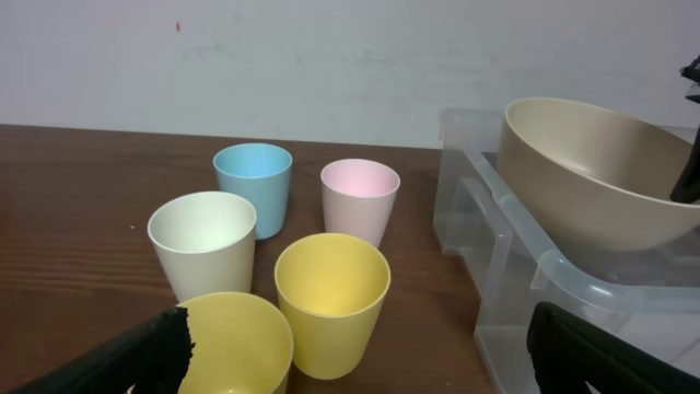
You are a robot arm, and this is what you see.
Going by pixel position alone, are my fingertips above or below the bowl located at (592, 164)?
below

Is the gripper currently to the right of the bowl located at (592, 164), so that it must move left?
no

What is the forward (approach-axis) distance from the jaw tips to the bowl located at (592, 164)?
26.1 cm

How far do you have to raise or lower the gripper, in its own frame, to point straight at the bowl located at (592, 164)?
5.3 cm down

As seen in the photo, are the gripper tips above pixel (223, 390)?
yes

